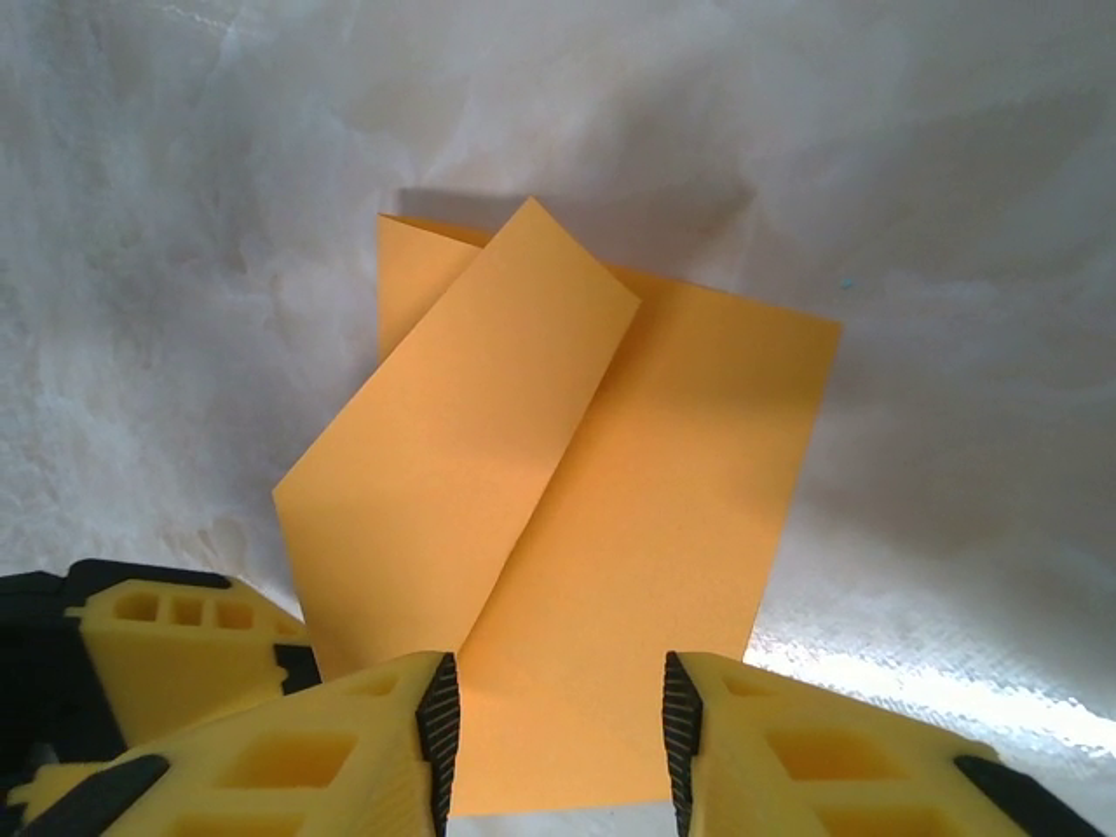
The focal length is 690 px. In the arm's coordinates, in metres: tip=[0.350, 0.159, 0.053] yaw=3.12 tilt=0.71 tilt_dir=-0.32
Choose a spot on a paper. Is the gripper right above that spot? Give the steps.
Paper: at (593, 523)
Where the gripper would land: (710, 573)
Error right in the image ≈ -0.025 m
Error up in the image ≈ 0.003 m
Image right, in the arm's axes = (cos(yaw), sin(yaw)) = (cos(3.12), sin(3.12)) = (-1.000, 0.022)
Image up, in the arm's axes = (-sin(yaw), cos(yaw)) = (-0.022, -1.000)
Move = error right × image right + error up × image up = -0.025 × (-1.000, 0.022) + 0.003 × (-0.022, -1.000) = (0.025, -0.004) m
New position = tip + move = (0.350, 0.159) + (0.025, -0.004) = (0.375, 0.155) m
Distance to move = √(0.025² + (-0.004)²) = 0.025 m
Lined up (within 0.02 m)? 0.025 ≥ 0.02, so no
